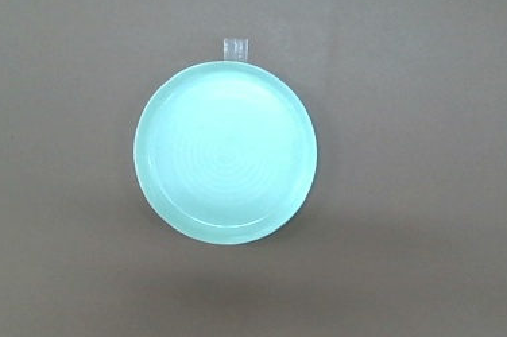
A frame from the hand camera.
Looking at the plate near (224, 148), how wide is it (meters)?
0.187 meters.
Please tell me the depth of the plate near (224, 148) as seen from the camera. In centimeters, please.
53.9 centimeters.
